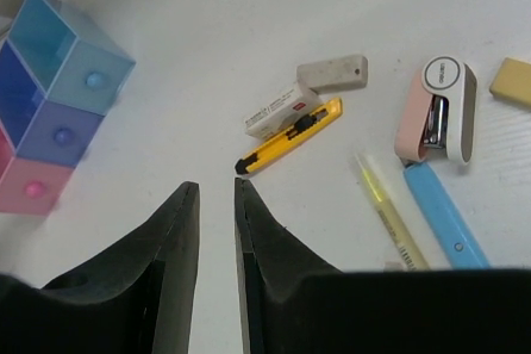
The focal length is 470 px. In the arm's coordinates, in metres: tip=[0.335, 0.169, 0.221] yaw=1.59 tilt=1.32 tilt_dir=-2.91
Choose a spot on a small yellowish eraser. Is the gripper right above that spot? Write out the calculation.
Small yellowish eraser: pixel (529, 85)
Spot straight below the gripper: (429, 247)
Offset right in the picture ≈ 0.075 m
Offset up in the picture ≈ 0.081 m
Picture right, in the arm's axes = (cos(yaw), sin(yaw)) = (cos(1.59), sin(1.59)) = (-0.019, 1.000)
Picture up, in the arm's axes = (-sin(yaw), cos(yaw)) = (-1.000, -0.019)
Move = offset right * picture right + offset up * picture up = 0.075 * (-0.019, 1.000) + 0.081 * (-1.000, -0.019) = (-0.082, 0.073) m
Target = tip + move = (0.335, 0.169) + (-0.082, 0.073) = (0.253, 0.242) m
Distance to move = sqrt((-0.082)^2 + 0.073^2) = 0.110 m
Lined up (within 0.02 m)? 0.110 >= 0.02, so no
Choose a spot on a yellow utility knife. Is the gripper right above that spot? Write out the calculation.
Yellow utility knife: pixel (328, 113)
Spot straight below the gripper: (429, 247)
Offset right in the picture ≈ -0.055 m
Offset up in the picture ≈ 0.102 m
Picture right, in the arm's axes = (cos(yaw), sin(yaw)) = (cos(1.59), sin(1.59)) = (-0.019, 1.000)
Picture up, in the arm's axes = (-sin(yaw), cos(yaw)) = (-1.000, -0.019)
Move = offset right * picture right + offset up * picture up = -0.055 * (-0.019, 1.000) + 0.102 * (-1.000, -0.019) = (-0.101, -0.057) m
Target = tip + move = (0.335, 0.169) + (-0.101, -0.057) = (0.234, 0.112) m
Distance to move = sqrt((-0.101)^2 + (-0.057)^2) = 0.116 m
Lined up (within 0.02 m)? 0.116 >= 0.02, so no
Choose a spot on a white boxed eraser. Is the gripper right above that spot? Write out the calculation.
White boxed eraser: pixel (295, 101)
Spot straight below the gripper: (429, 247)
Offset right in the picture ≈ -0.068 m
Offset up in the picture ≈ 0.107 m
Picture right, in the arm's axes = (cos(yaw), sin(yaw)) = (cos(1.59), sin(1.59)) = (-0.019, 1.000)
Picture up, in the arm's axes = (-sin(yaw), cos(yaw)) = (-1.000, -0.019)
Move = offset right * picture right + offset up * picture up = -0.068 * (-0.019, 1.000) + 0.107 * (-1.000, -0.019) = (-0.106, -0.070) m
Target = tip + move = (0.335, 0.169) + (-0.106, -0.070) = (0.229, 0.099) m
Distance to move = sqrt((-0.106)^2 + (-0.070)^2) = 0.127 m
Lined up (within 0.02 m)? 0.127 >= 0.02, so no
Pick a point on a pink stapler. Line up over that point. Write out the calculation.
Pink stapler: pixel (438, 115)
Spot straight below the gripper: (429, 247)
Offset right in the picture ≈ 0.025 m
Offset up in the picture ≈ 0.074 m
Picture right, in the arm's axes = (cos(yaw), sin(yaw)) = (cos(1.59), sin(1.59)) = (-0.019, 1.000)
Picture up, in the arm's axes = (-sin(yaw), cos(yaw)) = (-1.000, -0.019)
Move = offset right * picture right + offset up * picture up = 0.025 * (-0.019, 1.000) + 0.074 * (-1.000, -0.019) = (-0.074, 0.024) m
Target = tip + move = (0.335, 0.169) + (-0.074, 0.024) = (0.261, 0.193) m
Distance to move = sqrt((-0.074)^2 + 0.024^2) = 0.078 m
Lined up before the move (within 0.02 m)? 0.078 >= 0.02, so no
